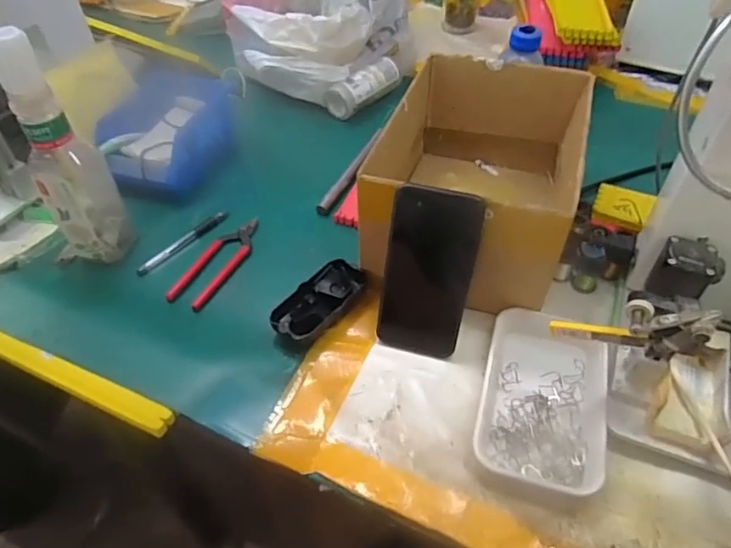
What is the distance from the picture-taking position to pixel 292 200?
70.7cm

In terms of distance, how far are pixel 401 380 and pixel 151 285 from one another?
30.3 cm

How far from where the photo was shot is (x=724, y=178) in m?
0.412

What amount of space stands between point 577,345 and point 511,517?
18.8cm

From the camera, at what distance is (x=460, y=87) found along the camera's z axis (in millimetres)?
678

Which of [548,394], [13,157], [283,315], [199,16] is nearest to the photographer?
[548,394]

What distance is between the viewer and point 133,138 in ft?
2.468

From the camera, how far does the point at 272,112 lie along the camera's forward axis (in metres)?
0.852

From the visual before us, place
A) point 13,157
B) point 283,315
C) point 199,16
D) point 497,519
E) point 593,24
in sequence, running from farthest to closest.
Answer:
1. point 199,16
2. point 593,24
3. point 13,157
4. point 283,315
5. point 497,519

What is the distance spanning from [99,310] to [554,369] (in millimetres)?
471

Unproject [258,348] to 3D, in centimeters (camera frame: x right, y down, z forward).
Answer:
(-10.7, 7.5, 54.4)

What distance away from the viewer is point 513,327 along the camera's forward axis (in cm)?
54.2

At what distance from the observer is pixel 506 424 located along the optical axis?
18.88 inches

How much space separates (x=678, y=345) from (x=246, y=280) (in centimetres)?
42.5

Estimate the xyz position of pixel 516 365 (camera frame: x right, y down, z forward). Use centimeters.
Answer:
(14.6, 8.9, 52.0)

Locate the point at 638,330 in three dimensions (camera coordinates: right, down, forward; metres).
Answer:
(0.201, 0.042, 0.397)

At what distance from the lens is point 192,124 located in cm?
72.2

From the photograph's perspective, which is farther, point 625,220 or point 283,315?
point 625,220

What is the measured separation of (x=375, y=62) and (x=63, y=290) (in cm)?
56.2

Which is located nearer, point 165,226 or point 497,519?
point 497,519

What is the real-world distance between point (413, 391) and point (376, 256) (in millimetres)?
135

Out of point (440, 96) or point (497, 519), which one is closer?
point (497, 519)

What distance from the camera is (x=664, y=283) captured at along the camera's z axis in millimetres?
498
